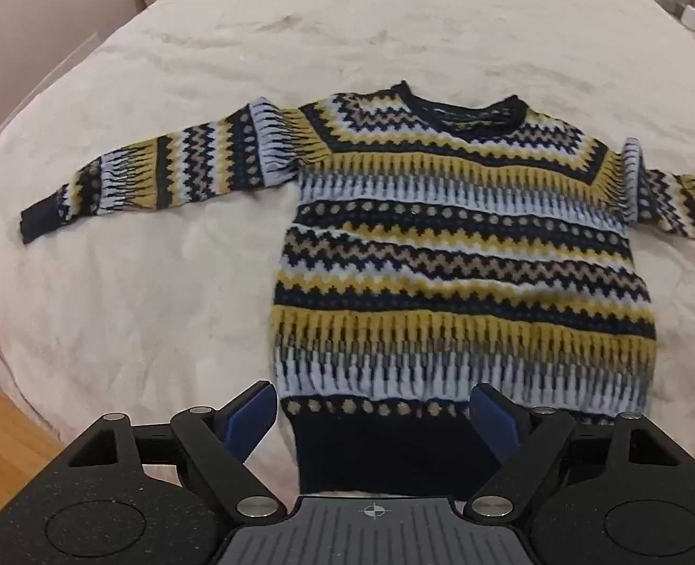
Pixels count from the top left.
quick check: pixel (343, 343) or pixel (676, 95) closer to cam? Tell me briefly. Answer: Pixel (343, 343), it seems.
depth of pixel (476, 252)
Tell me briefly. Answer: Around 0.360m.
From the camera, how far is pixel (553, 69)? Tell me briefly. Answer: Pixel (553, 69) sits about 0.529m away.
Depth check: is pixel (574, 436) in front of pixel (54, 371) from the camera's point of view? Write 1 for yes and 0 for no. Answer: 1
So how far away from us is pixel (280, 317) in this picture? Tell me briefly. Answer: About 0.328m from the camera.
